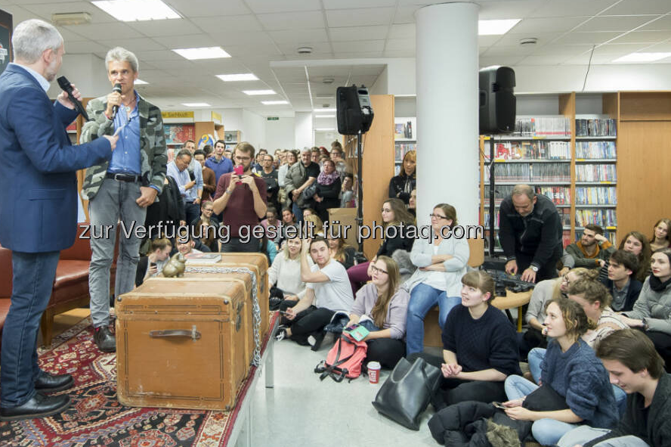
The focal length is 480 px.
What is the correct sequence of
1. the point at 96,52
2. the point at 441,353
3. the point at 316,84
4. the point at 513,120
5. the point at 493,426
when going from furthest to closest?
the point at 316,84
the point at 96,52
the point at 513,120
the point at 441,353
the point at 493,426

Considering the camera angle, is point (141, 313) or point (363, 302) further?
point (363, 302)

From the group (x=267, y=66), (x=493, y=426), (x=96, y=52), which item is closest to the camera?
(x=493, y=426)

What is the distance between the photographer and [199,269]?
256 cm

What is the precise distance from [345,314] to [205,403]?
2.21 m

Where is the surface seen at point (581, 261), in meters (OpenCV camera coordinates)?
(2.27, 0.32, 4.80)

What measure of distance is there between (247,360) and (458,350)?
1488mm

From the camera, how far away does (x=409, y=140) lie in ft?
23.2

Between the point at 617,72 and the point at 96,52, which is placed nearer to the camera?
the point at 96,52

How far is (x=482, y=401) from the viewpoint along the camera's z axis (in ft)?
9.98

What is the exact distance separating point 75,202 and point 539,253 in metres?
3.89

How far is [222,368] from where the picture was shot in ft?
6.57

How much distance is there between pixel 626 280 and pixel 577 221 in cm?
358

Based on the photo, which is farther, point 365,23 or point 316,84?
point 316,84

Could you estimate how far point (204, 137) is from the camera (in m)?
12.3

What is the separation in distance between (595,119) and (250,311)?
693 centimetres

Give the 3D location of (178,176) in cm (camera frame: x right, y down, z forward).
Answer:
(-235, -71, 691)

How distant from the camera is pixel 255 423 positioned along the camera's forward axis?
2.96 metres

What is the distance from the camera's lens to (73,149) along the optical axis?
1768mm

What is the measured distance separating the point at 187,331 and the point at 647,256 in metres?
3.98

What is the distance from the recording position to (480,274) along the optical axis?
10.2ft

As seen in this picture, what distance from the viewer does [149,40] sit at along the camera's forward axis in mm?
5884

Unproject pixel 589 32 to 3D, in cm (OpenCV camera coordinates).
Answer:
(327, -251, 633)
